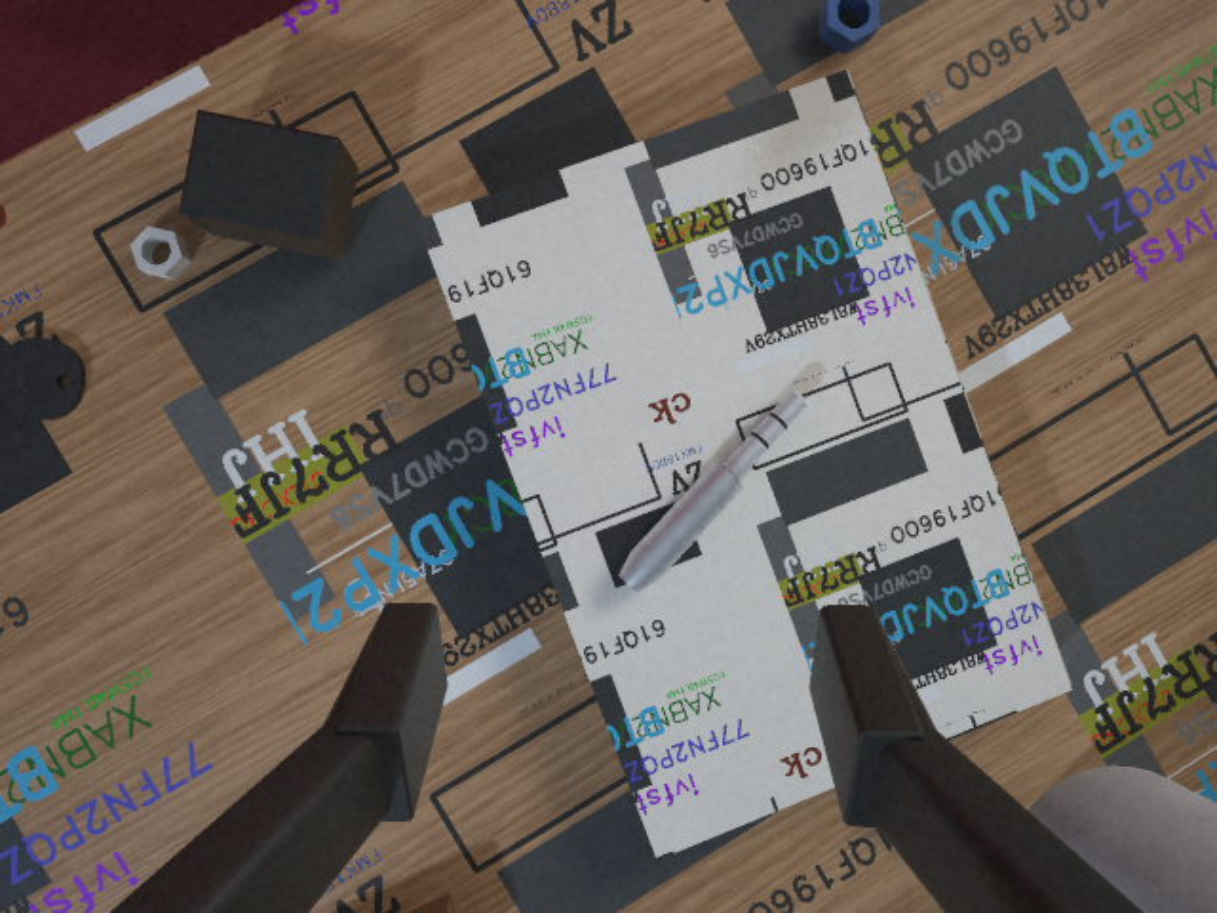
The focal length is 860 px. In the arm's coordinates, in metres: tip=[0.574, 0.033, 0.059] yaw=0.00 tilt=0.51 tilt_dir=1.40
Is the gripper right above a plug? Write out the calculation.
Plug: at (704, 501)
Where the gripper would land: (595, 571)
Gap right in the image: about 0.029 m
Gap up in the image: about 0.021 m
Image right, in the arm's axes = (cos(yaw), sin(yaw)) = (cos(0.00), sin(0.00)) = (1.000, 0.000)
Image up, in the arm's axes = (-sin(yaw), cos(yaw)) = (0.000, 1.000)
Move = gap right * image right + gap up * image up = 0.029 * (1.000, 0.000) + 0.021 * (0.000, 1.000) = (0.029, 0.021) m
Target = tip + move = (0.574, 0.033) + (0.029, 0.021) = (0.603, 0.054) m
Distance to move = sqrt(0.029^2 + 0.021^2) = 0.036 m
Lined up (within 0.02 m)? 0.036 >= 0.02, so no
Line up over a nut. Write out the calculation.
Nut: at (147, 248)
Where the gripper would land: (595, 571)
Gap right in the image: about -0.130 m
Gap up in the image: about 0.094 m
Image right, in the arm's axes = (cos(yaw), sin(yaw)) = (cos(0.00), sin(0.00)) = (1.000, 0.000)
Image up, in the arm's axes = (-sin(yaw), cos(yaw)) = (0.000, 1.000)
Move = gap right * image right + gap up * image up = -0.130 * (1.000, 0.000) + 0.094 * (0.000, 1.000) = (-0.130, 0.094) m
Target = tip + move = (0.574, 0.033) + (-0.130, 0.094) = (0.444, 0.127) m
Distance to move = sqrt((-0.130)^2 + 0.094^2) = 0.160 m
Already lined up (within 0.02 m)? 0.160 >= 0.02, so no
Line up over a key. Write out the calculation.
Key: at (40, 379)
Where the gripper would land: (595, 571)
Gap right in the image: about -0.160 m
Gap up in the image: about 0.055 m
Image right, in the arm's axes = (cos(yaw), sin(yaw)) = (cos(0.00), sin(0.00)) = (1.000, 0.000)
Image up, in the arm's axes = (-sin(yaw), cos(yaw)) = (0.000, 1.000)
Move = gap right * image right + gap up * image up = -0.160 * (1.000, 0.000) + 0.055 * (0.000, 1.000) = (-0.160, 0.055) m
Target = tip + move = (0.574, 0.033) + (-0.160, 0.055) = (0.414, 0.088) m
Distance to move = sqrt((-0.160)^2 + 0.055^2) = 0.169 m
Already lined up (within 0.02 m)? 0.169 >= 0.02, so no
